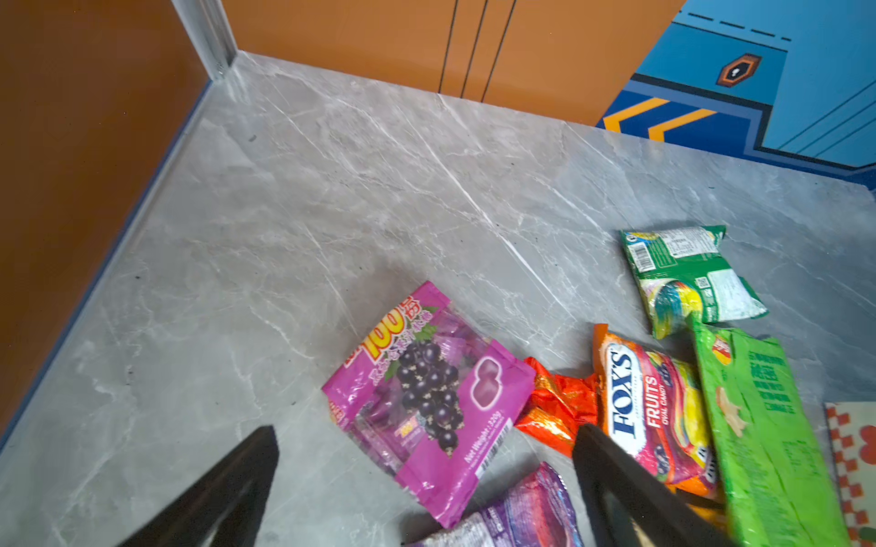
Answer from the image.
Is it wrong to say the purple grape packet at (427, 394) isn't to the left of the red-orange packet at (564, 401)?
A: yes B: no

A

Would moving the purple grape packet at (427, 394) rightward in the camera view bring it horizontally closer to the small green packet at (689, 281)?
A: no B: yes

B

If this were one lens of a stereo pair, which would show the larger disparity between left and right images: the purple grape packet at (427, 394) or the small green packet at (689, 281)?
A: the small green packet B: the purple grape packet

B

